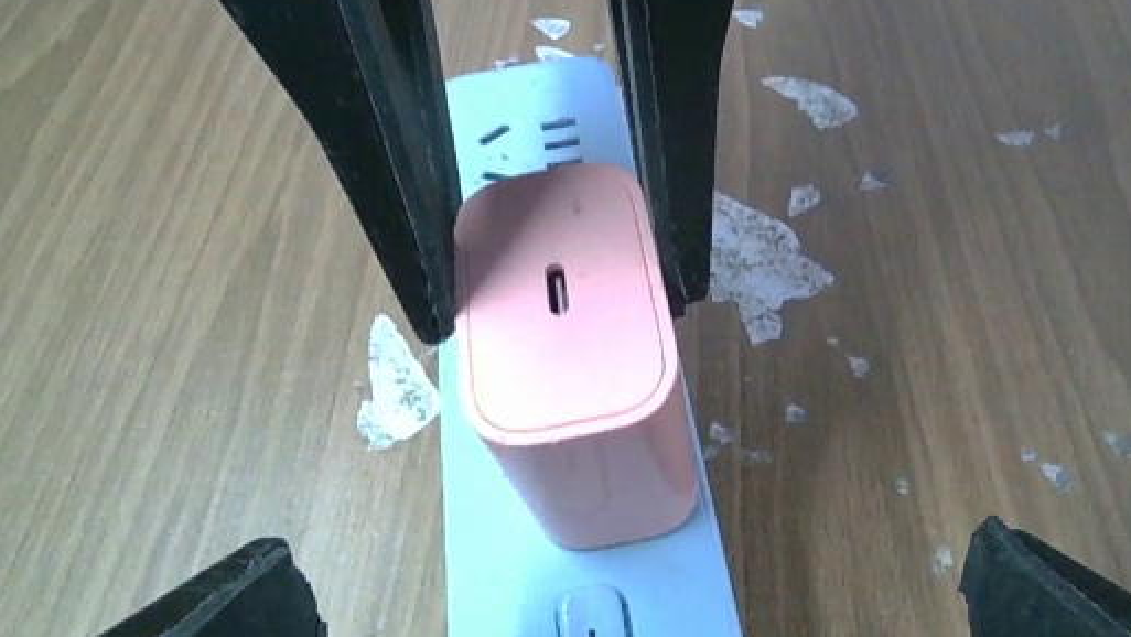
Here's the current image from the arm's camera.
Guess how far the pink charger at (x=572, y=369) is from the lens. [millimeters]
Roughly 107 millimeters.

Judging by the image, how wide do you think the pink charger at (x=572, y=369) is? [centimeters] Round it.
Roughly 3 centimeters.

